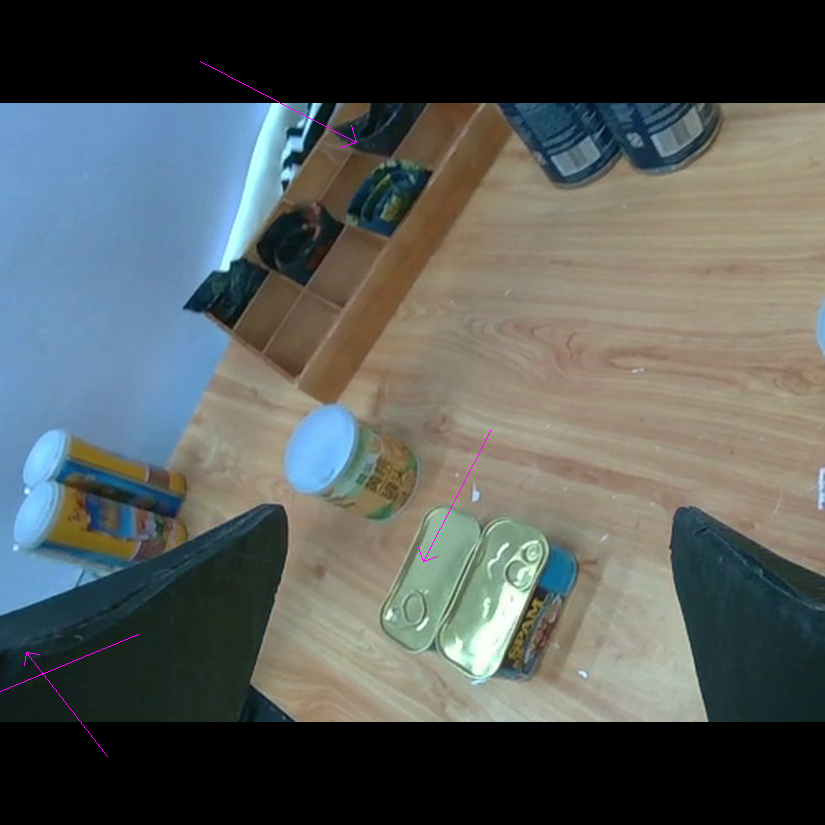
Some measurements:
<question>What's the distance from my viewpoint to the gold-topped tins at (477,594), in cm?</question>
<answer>42.5</answer>
